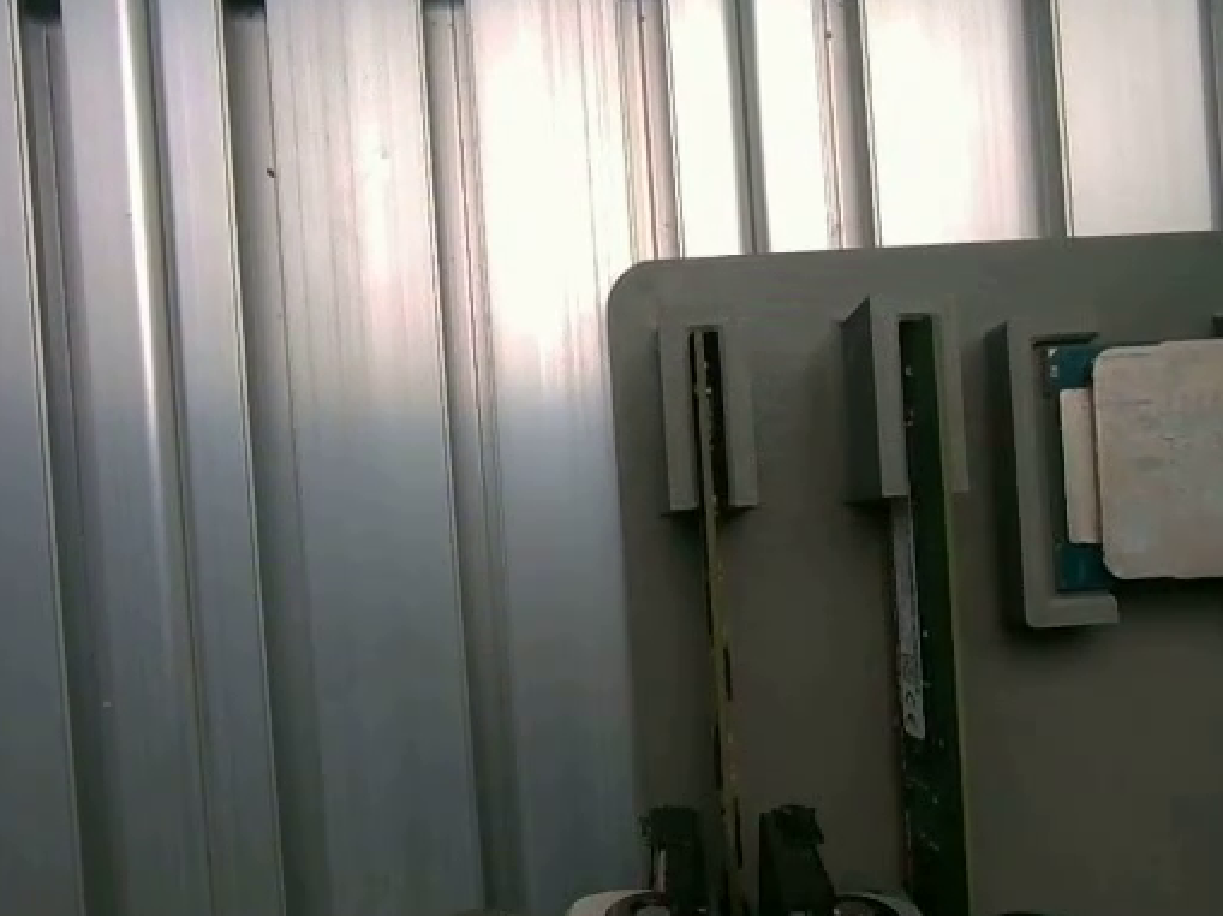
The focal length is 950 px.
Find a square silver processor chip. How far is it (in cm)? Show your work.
Position in the image: (1202, 433)
Edges: (1200, 340), (1213, 575)
Span in pixels = √((1213 - 1200)² + (575 - 340)²) = 235 px
Physical span ≈ 4.3 cm
Depth = focal length · physical span / span in pixels = 950 · 4.3 / 235 = 17.4 cm
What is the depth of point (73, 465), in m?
0.188
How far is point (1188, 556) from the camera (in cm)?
17.1
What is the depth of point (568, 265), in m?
0.189
